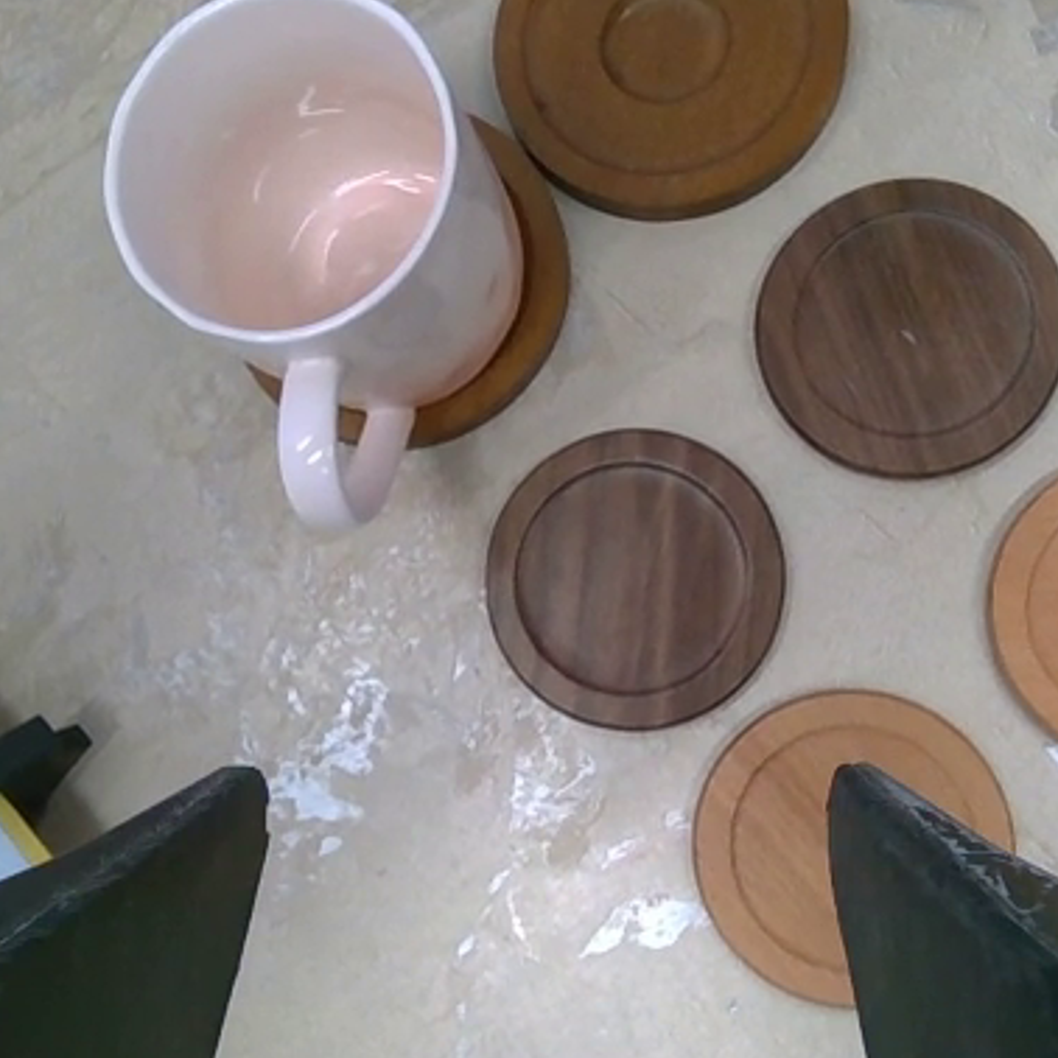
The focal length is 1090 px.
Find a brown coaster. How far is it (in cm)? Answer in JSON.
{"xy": [911, 331], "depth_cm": 31.9}
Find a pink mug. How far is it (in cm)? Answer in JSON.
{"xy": [306, 205], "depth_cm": 32.6}
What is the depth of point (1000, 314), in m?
0.315
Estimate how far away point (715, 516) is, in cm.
32.3
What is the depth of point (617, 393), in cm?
33.6
